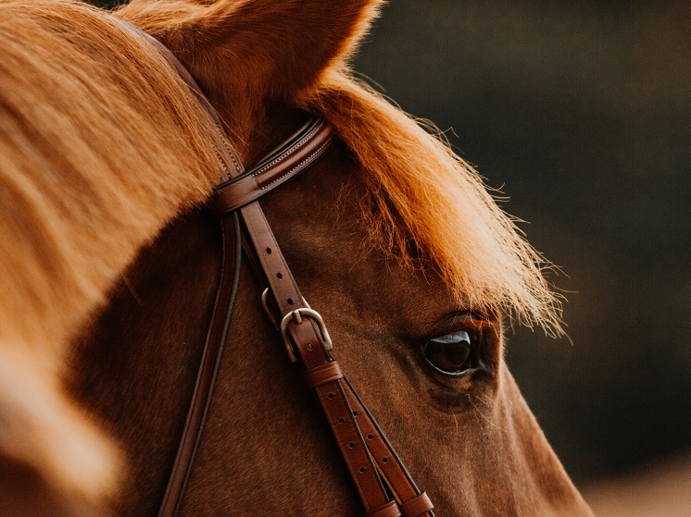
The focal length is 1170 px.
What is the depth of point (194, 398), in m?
0.678
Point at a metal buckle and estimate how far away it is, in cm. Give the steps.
Location: (296, 319)
Edge pixels: (262, 303), (331, 346)
Size in the image = √((331 − 262)² + (346 − 303)²) = 81 px
Real size ≈ 4.8 cm
Depth = focal length × real size ÷ size in the image = 1170 × 4.8 ÷ 81 = 69.3 cm
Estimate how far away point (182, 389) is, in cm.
68.3
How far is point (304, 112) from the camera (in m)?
0.757
